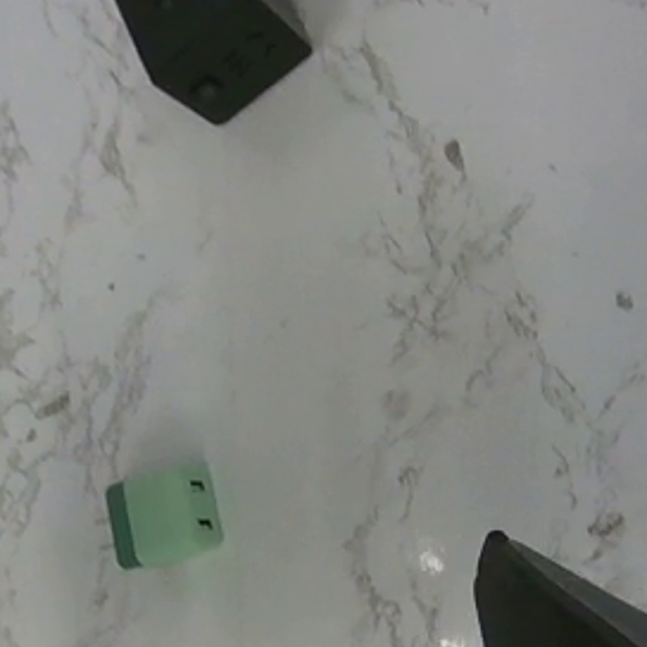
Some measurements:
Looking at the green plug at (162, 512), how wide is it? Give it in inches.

That'd be about 1.9 in.

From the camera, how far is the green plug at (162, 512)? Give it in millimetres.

Maybe 420 mm.

